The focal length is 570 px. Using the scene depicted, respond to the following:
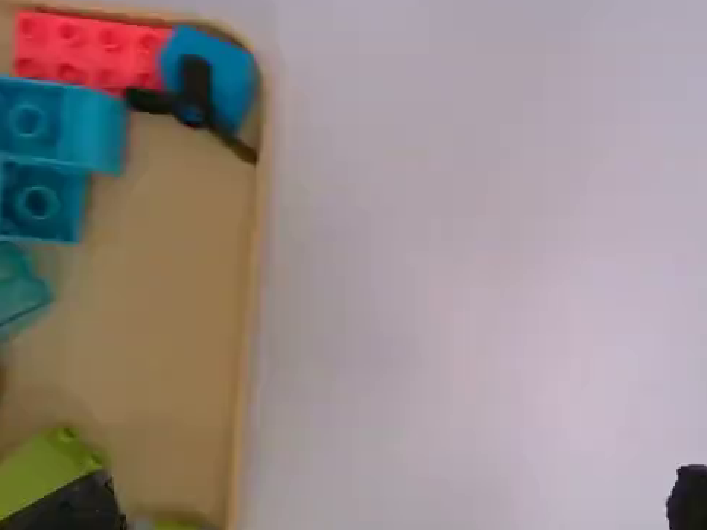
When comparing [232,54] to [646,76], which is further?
[646,76]

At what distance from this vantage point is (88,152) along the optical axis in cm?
24.2

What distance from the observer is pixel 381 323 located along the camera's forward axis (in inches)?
10.42

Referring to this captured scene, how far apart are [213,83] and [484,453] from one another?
0.662ft

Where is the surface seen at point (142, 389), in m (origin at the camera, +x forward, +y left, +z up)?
(0.260, 0.094, -0.056)

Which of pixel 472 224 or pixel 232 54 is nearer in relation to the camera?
pixel 232 54

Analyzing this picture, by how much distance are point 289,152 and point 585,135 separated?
13.9 centimetres

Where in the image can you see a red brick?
[88,51]

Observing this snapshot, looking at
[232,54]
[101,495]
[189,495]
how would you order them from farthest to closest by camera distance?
[189,495] → [232,54] → [101,495]

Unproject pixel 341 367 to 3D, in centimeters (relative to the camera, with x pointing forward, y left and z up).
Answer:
(26.4, 0.5, -4.8)

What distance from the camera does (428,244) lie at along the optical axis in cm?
26.5

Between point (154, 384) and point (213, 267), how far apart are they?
0.194 ft

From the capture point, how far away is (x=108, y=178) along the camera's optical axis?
26.1cm

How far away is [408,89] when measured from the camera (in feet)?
0.873

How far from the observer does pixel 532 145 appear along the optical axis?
26.6 centimetres

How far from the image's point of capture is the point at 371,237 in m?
0.265

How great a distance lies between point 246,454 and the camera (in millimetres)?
263

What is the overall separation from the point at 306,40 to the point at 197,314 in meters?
0.134
